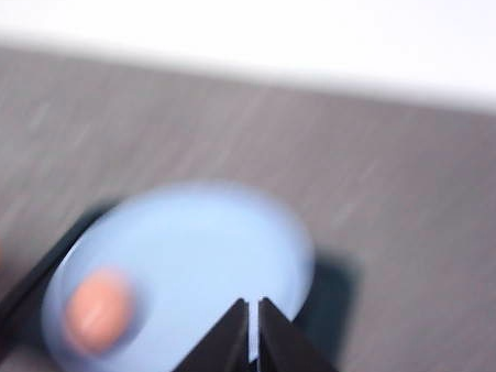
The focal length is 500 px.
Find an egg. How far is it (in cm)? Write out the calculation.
Location: (99, 313)
Edge pixels: (75, 288), (121, 334)
Apparent size = √((121 − 75)² + (334 − 288)²) = 65 px
Actual size ≈ 4.7 cm
Depth = focal length × actual size ÷ apparent size = 500 × 4.7 ÷ 65 = 36.2 cm
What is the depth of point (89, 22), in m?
0.775
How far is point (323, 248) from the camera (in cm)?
46.5
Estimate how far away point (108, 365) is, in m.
0.354
